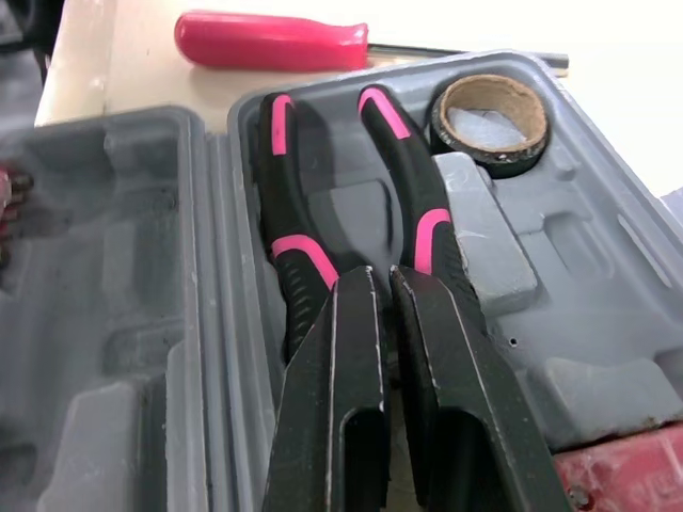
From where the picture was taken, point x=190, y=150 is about 127 millimetres away.
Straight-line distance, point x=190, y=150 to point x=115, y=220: 32 millimetres.
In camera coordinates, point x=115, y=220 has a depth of 129 millimetres.
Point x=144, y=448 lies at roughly 87 millimetres from the camera.
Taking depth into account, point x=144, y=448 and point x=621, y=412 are 102 millimetres apart.
